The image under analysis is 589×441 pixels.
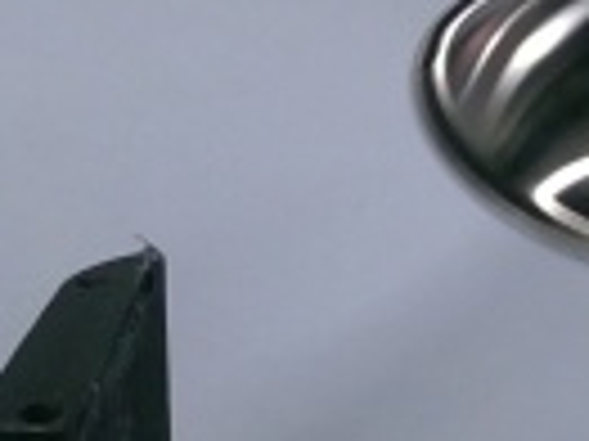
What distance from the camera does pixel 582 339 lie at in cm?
23.7

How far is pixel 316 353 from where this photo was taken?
0.757 ft

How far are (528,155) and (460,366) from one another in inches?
2.98

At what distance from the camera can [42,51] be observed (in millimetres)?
307

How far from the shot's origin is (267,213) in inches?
10.30

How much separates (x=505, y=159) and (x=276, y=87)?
7.3 centimetres

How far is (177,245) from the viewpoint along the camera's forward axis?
252mm

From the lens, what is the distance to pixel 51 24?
0.317 m

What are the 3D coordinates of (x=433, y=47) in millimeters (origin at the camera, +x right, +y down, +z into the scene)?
(44, -54, 312)

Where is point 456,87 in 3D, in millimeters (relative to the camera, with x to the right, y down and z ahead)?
(49, -40, 297)

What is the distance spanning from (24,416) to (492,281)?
191mm

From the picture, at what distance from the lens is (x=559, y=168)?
27.3 centimetres

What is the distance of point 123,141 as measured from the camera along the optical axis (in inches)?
10.98

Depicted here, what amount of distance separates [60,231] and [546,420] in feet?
0.426

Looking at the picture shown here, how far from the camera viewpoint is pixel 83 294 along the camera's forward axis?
93 millimetres

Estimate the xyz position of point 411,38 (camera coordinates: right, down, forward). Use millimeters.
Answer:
(38, -59, 320)

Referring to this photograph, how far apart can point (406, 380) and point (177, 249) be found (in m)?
0.068
